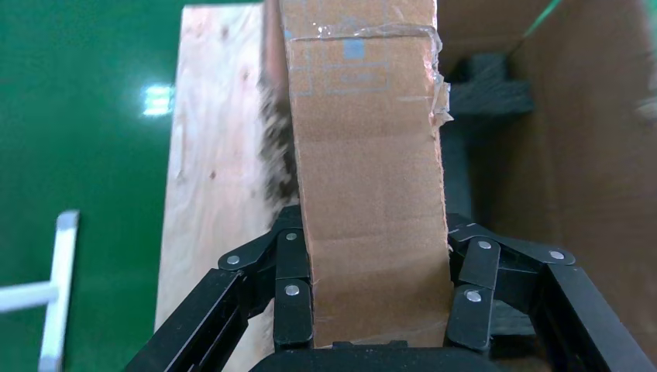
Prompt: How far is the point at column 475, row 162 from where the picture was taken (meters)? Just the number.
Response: 0.462

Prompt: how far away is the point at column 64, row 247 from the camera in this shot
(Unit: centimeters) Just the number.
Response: 47.9

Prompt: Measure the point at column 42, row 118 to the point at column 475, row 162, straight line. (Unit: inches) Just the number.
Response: 24.8

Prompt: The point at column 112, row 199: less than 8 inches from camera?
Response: no

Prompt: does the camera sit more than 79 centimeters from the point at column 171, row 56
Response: no

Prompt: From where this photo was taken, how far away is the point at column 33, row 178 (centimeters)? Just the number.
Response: 49.2

